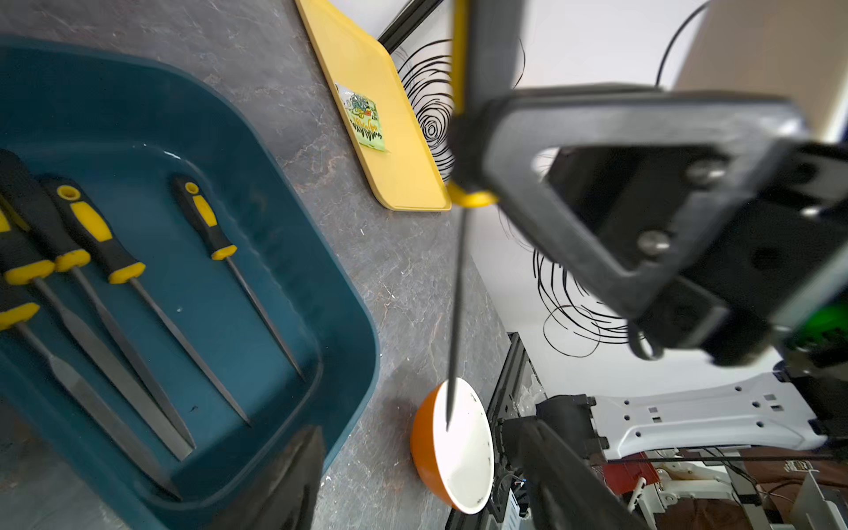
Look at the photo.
How far is the handle at (190, 197) from where the fingertips are? Measure in millimetres. Tell me briefly.
=> Distance from the fingertips to the handle at (190, 197): 228 millimetres.
